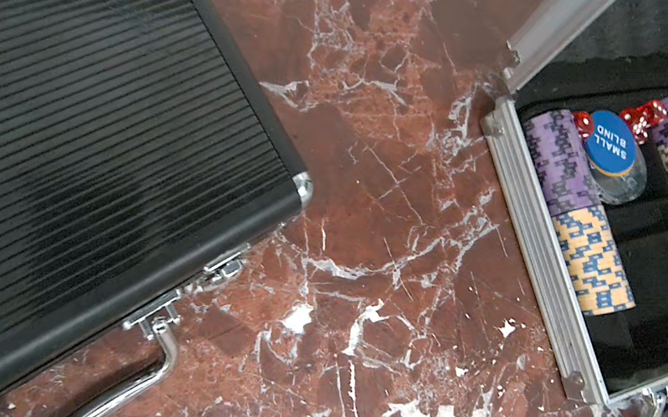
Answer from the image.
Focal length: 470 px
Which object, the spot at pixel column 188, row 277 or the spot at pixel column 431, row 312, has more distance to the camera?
My answer is the spot at pixel column 431, row 312.
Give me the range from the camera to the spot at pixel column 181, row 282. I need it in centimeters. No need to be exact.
22 centimeters.
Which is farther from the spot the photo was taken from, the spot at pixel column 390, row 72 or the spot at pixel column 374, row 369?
The spot at pixel column 390, row 72, it's more distant.
